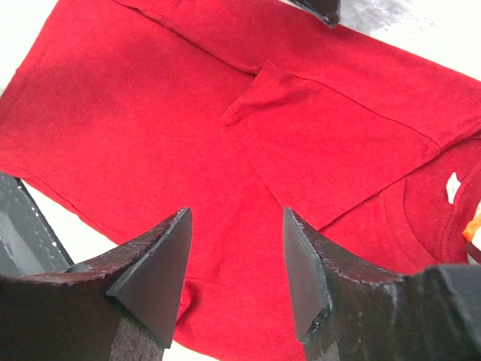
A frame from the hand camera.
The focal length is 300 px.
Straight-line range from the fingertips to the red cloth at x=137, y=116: 30.8 cm.
